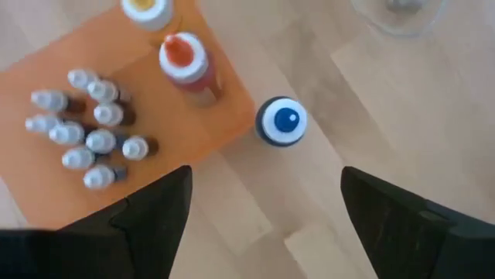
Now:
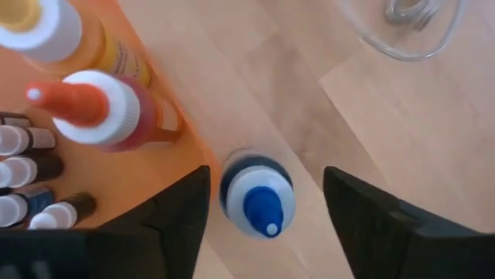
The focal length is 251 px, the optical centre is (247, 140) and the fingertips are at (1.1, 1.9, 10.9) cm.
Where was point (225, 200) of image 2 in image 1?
[261, 120]
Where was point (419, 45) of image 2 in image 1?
[414, 26]
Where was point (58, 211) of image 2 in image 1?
[140, 143]
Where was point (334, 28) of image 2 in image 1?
[344, 15]
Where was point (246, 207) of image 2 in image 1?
[276, 119]
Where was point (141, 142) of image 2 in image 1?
[202, 88]
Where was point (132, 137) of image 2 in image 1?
[199, 81]
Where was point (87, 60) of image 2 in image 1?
[174, 29]
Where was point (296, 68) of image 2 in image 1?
[313, 46]
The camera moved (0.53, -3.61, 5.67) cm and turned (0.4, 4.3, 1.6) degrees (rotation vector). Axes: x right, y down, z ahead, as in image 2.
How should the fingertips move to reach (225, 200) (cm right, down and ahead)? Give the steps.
Same point in image 1: (261, 120)
Lens distortion: small
With the camera's turn undone = (261, 120) rotated by (-0.4, -4.3, -1.6) degrees = (242, 122)
Shift in y = 122 - 200 = -78 px
Pixels from centre = 122 - 140 = -18 px
Depth = (focal length * move down - pixels from centre * move ahead) / shift = (251 * (-3.61) - (-18) * 5.67) / (-78) = (-906.11 - (-102.06)) / (-78) = -804.05 / (-78) = 10.3 cm
Right of the camera = (x - centre x) * depth / focal length = (225 - 247) * 10.3 / 251 = -0.9 cm
Down from the camera = (y - centre y) * depth / focal length = (200 - 140) * 10.3 / 251 = 2.5 cm
From the fingertips = (right, down, depth) - fingertips = (-0.9, 2.5, 10.3) - (1.1, 1.9, 10.9) = (-2.0, 0.6, -0.6) cm
Would closing now pinch that exact spot? yes
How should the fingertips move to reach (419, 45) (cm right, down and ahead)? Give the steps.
Same point in image 1: (414, 26)
Lens distortion: small
With the camera's turn undone = (414, 26) rotated by (-0.4, -4.3, -1.6) degrees = (385, 29)
Shift in x = 385 - 419 = -34 px
Pixels from centre = 385 - 247 = 138 px
Depth = (focal length * move right - pixels from centre * move ahead) / shift = (251 * 0.53 - 138 * 5.67) / (-34) = (133.03 - 782.46) / (-34) = -649.43 / (-34) = 19.1 cm
Right of the camera ~ 13.3 cm
Down from the camera ~ -7.3 cm
From the fingertips = (right, down, depth) - fingertips = (13.3, -7.3, 19.1) - (1.1, 1.9, 10.9) = (12.2, -9.2, 8.2) cm
Would closing now pinch that exact spot? no
